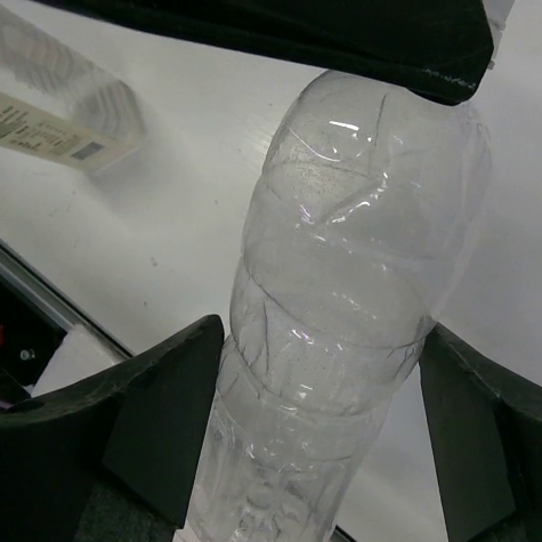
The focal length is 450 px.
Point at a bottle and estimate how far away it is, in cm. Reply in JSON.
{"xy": [35, 99], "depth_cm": 32.0}
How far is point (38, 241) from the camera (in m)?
0.453
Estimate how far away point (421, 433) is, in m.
0.348
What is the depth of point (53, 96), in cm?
33.4
